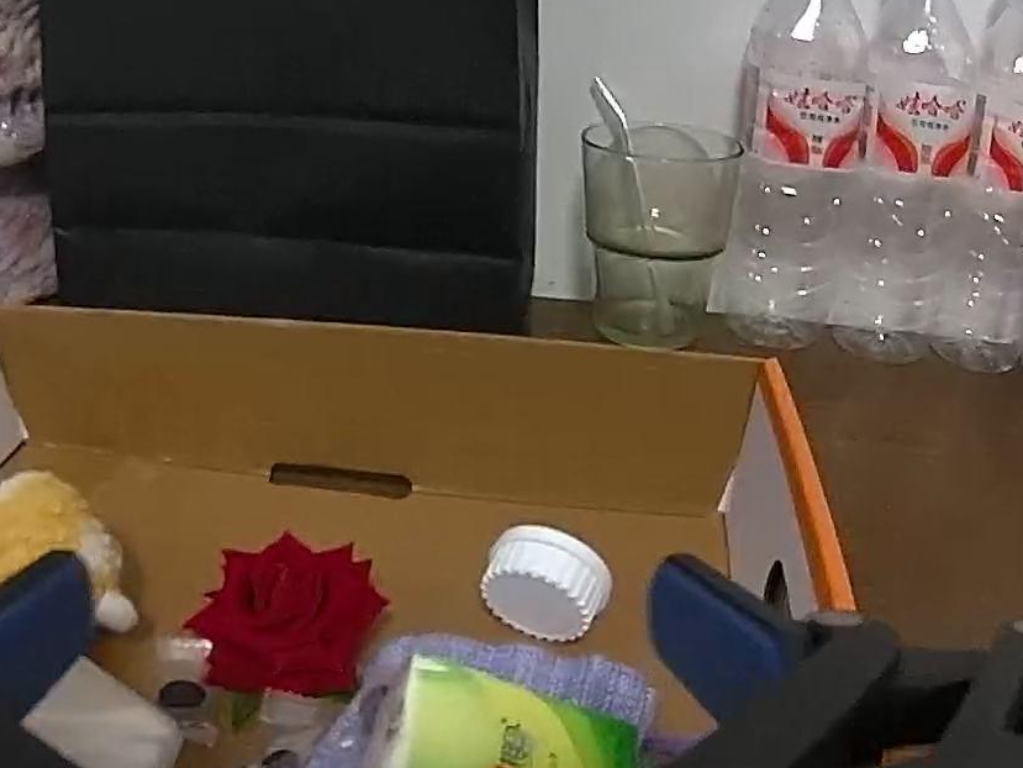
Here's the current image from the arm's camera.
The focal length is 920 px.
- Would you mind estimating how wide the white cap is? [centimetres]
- 4.0 centimetres
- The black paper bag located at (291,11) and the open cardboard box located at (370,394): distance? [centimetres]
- 18.9 centimetres
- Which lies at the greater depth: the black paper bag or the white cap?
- the black paper bag
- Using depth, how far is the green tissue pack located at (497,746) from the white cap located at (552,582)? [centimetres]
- 7.4 centimetres
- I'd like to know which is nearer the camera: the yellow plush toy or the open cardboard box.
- the yellow plush toy
